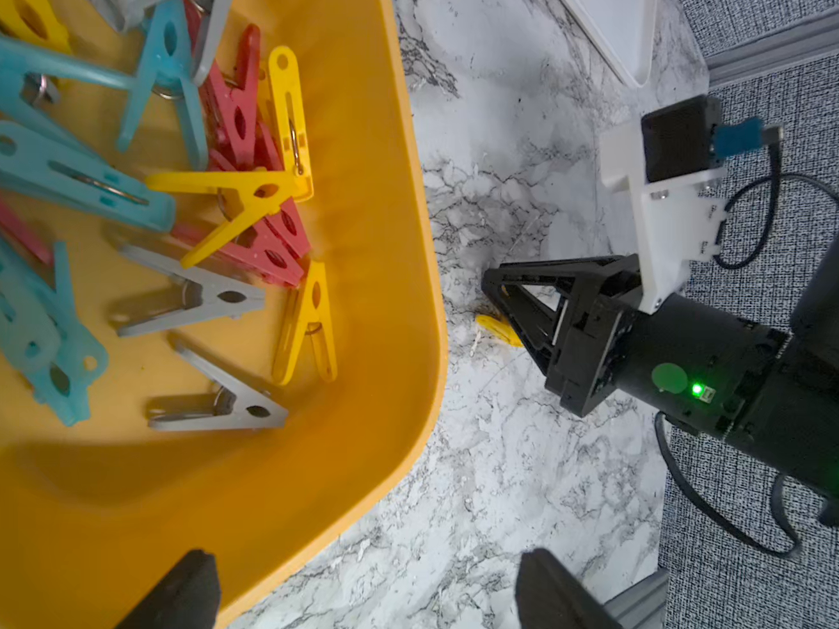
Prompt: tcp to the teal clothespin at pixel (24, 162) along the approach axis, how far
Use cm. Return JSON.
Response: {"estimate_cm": 6.4}

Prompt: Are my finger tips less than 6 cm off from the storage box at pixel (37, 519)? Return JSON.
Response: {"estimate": false}

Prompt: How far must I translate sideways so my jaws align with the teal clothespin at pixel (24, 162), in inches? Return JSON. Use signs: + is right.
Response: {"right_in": -3.7}

